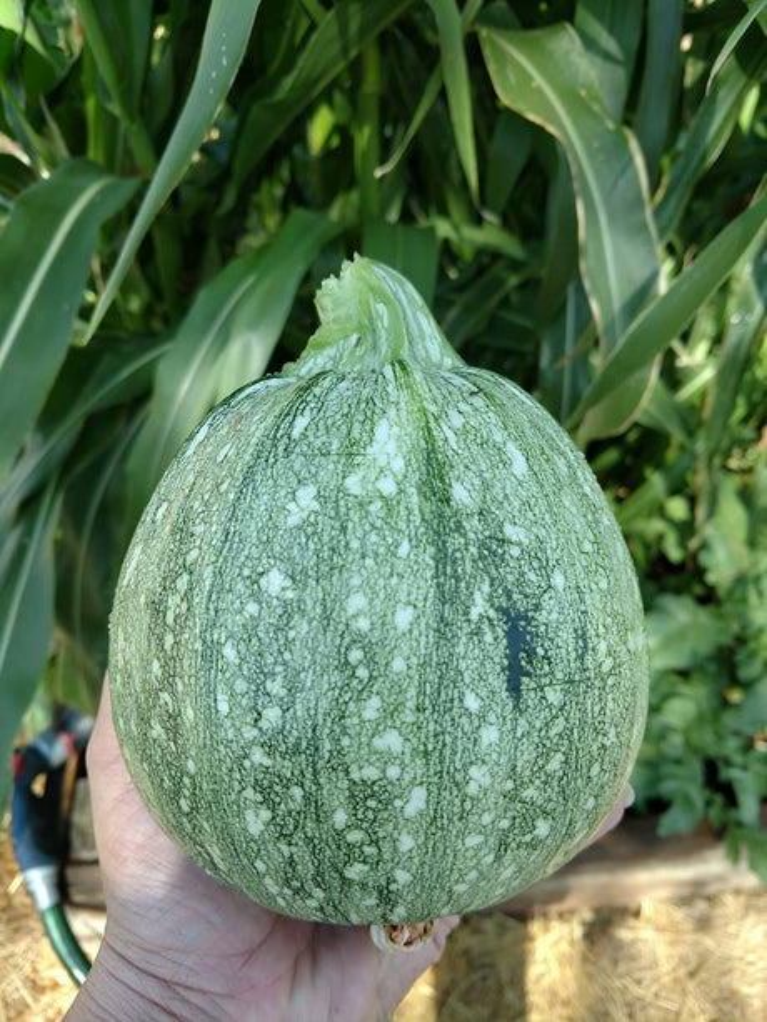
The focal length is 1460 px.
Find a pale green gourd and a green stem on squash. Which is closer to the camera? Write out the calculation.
Pale green gourd: at (380, 629), depth ≈ 36.2 cm
Green stem on squash: at (372, 324), depth ≈ 40.2 cm
Depths: 36.2 < 40.2
Closer: pale green gourd
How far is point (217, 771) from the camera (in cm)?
37.2
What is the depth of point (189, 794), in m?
0.381
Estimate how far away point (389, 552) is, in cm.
36.4
